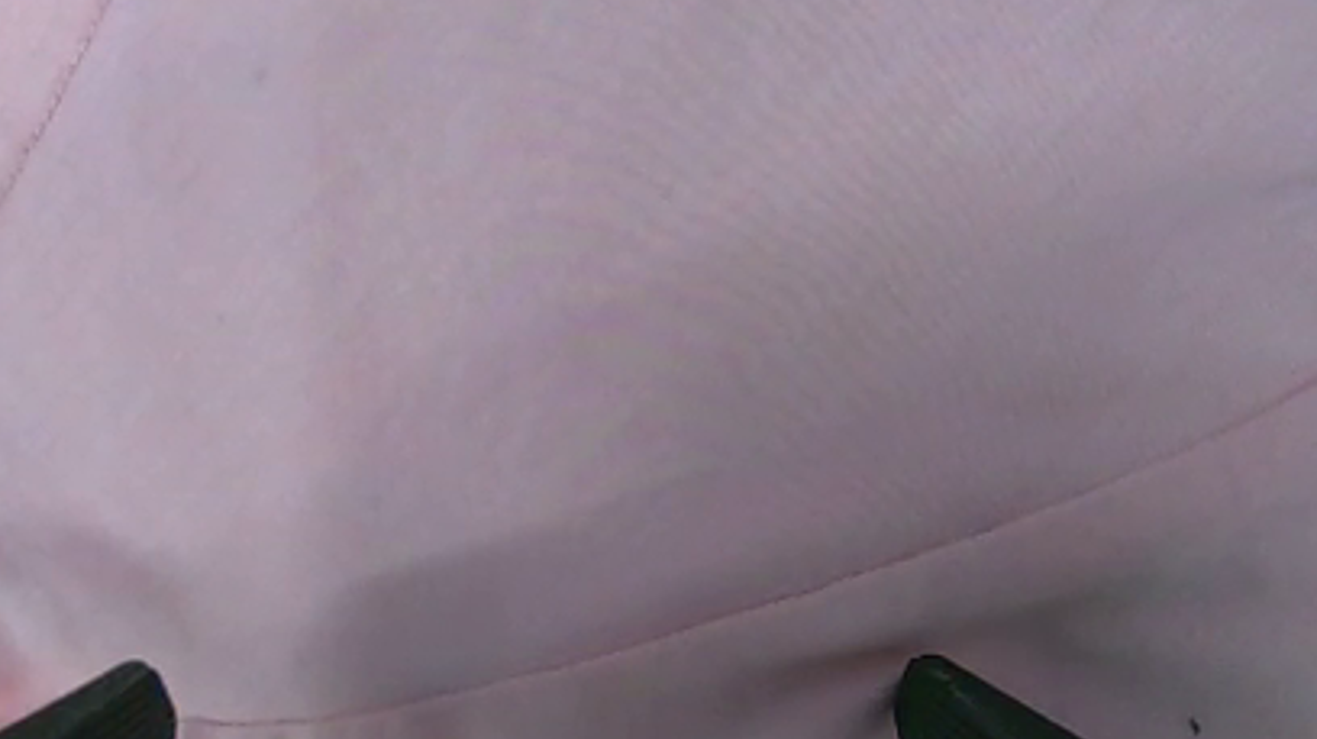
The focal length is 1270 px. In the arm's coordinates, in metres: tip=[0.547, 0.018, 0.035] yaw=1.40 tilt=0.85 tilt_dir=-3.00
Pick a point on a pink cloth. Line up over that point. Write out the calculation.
Pink cloth: at (521, 259)
Spot straight below the gripper: (582, 659)
Gap right in the image ~ -0.007 m
Gap up in the image ~ 0.052 m
Image right, in the arm's axes = (cos(yaw), sin(yaw)) = (cos(1.40), sin(1.40)) = (0.170, 0.985)
Image up, in the arm's axes = (-sin(yaw), cos(yaw)) = (-0.985, 0.170)
Move = gap right * image right + gap up * image up = -0.007 * (0.170, 0.985) + 0.052 * (-0.985, 0.170) = (-0.052, 0.002) m
New position = tip + move = (0.547, 0.018) + (-0.052, 0.002) = (0.495, 0.020) m
Distance to move = sqrt((-0.052)**2 + 0.002**2) = 0.052 m
Lined up to begin with (within 0.02 m)? 0.052 >= 0.02, so no
